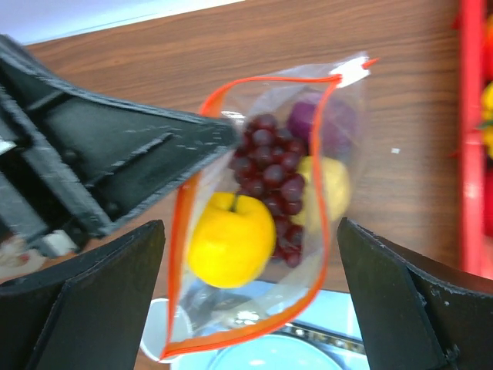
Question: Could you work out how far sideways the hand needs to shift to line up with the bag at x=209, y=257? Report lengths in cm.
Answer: 3 left

